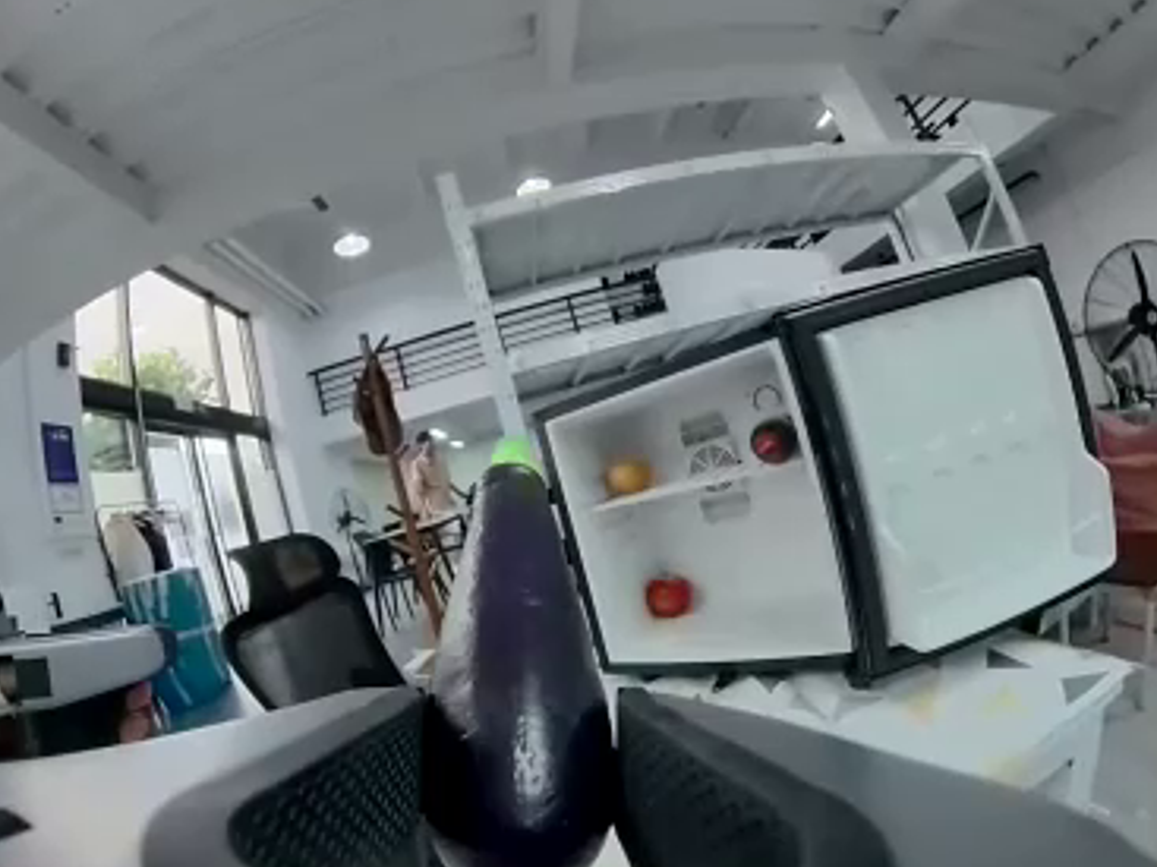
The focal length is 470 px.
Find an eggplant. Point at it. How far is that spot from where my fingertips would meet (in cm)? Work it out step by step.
Where the fingertips would meet: pixel (488, 679), depth ≈ 10.7 cm
Eggplant: pixel (521, 799), depth ≈ 8.9 cm
Ahead = object depth − fingertip depth = 8.9 − 10.7 = -1.8 cm
Right of the fingertips ≈ 0.8 cm
Down from the fingertips ≈ 2.0 cm
Distance = √(ahead² + right² + down²) = √((-1.8)² + 0.8² + 2.0²) = 2.8 cm
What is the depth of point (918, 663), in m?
0.446
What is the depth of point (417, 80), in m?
1.705
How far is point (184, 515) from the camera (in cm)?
405.3
